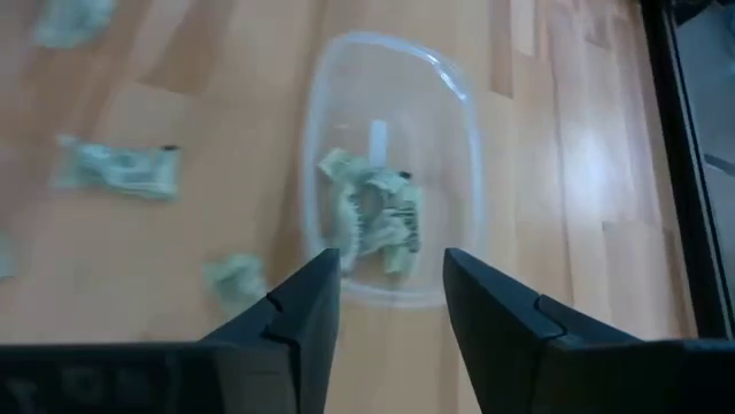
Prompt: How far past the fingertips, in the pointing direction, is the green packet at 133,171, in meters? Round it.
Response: Approximately 0.08 m.

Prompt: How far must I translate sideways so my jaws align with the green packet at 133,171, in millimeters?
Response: 124 mm left.

